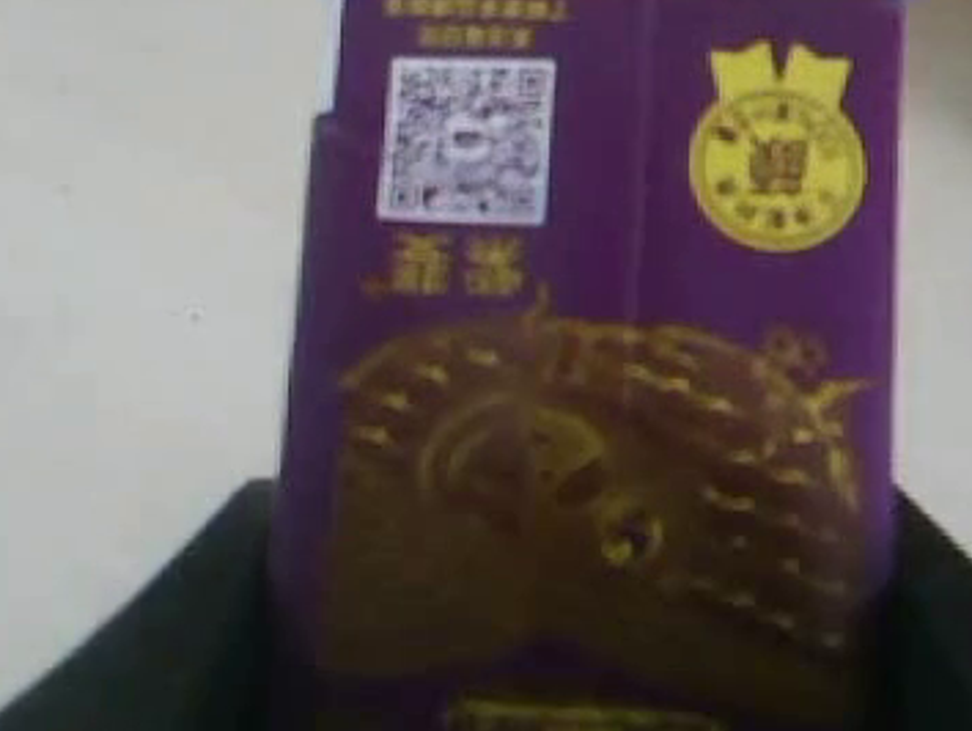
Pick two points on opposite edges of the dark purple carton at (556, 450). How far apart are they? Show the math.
Real size ≈ 4.2 cm
Edges: (286, 445), (890, 457)
Apparent size = √((890 − 286)² + (457 − 445)²) = 604 px
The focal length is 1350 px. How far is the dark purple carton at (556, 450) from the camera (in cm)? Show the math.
Depth = focal length × real size ÷ apparent size = 1350 × 4.2 ÷ 604 = 9.4 cm
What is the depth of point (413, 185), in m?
0.097
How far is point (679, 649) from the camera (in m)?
0.091
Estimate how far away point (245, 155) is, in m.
0.271
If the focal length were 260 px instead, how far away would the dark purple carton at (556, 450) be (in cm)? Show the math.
Depth = focal length × real size ÷ apparent size = 260 × 4.2 ÷ 604 = 1.8 cm
